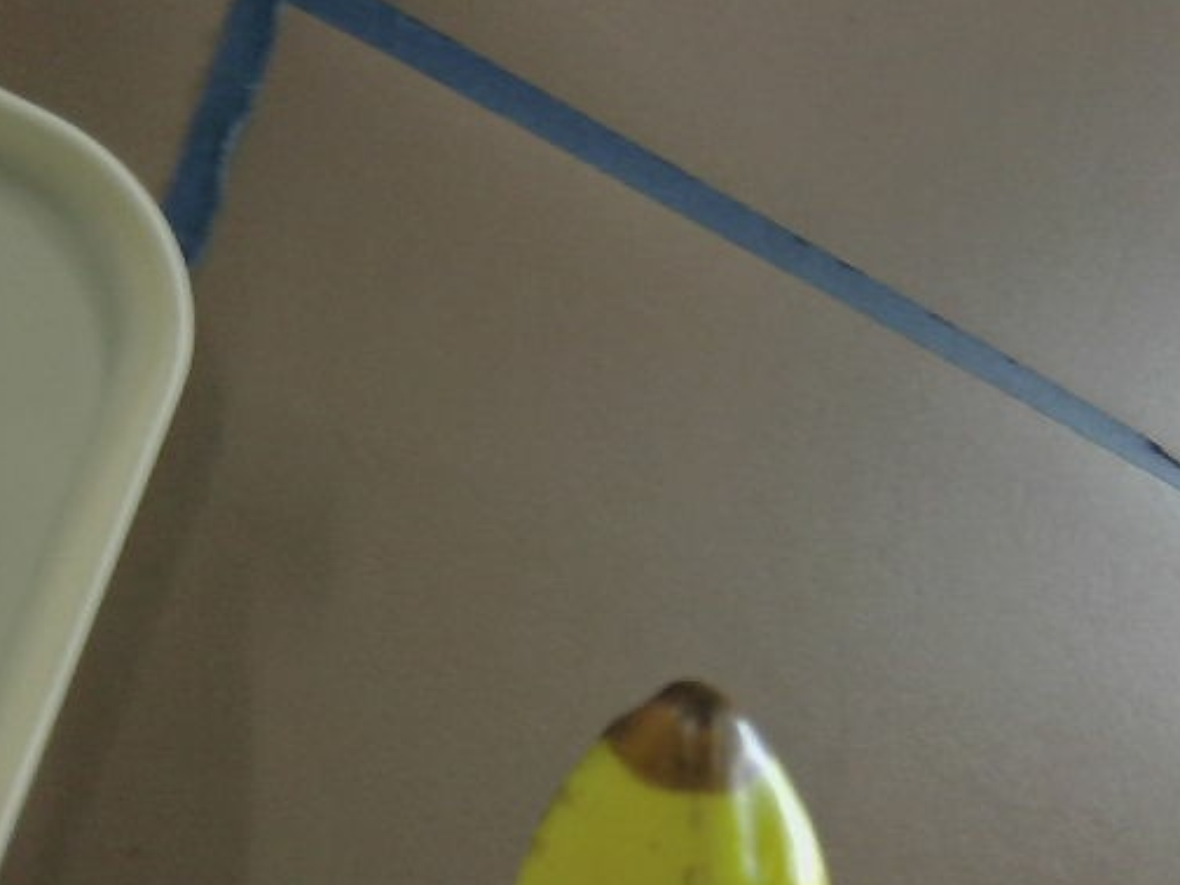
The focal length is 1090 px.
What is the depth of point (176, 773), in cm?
19.8
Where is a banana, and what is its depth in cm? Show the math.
Pixel: (673, 872)
Opposite edges: (537, 834), (813, 834)
Size in the image = 813 − 537 = 276 px
True size ≈ 2.9 cm
Distance = focal length × true size / size in the image = 1090 × 2.9 / 276 = 11.5 cm
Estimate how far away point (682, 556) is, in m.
0.253
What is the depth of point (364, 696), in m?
0.216
